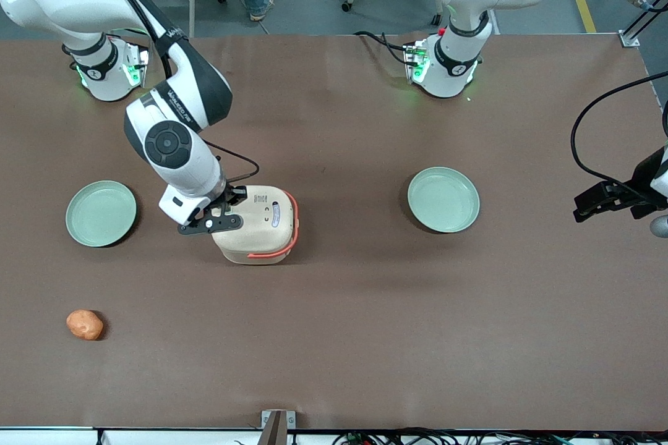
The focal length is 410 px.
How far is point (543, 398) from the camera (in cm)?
96.8
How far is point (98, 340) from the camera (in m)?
1.03
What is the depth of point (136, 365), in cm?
101.1
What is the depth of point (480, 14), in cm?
101.6
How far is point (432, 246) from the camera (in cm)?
110.5
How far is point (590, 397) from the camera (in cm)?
96.4
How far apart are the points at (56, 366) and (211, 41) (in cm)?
108.3
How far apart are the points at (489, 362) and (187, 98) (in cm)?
92.9
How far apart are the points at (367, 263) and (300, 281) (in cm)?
18.7
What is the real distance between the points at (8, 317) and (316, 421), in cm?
82.5
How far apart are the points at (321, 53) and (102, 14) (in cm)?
86.9
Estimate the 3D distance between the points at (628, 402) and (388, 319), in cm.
57.2
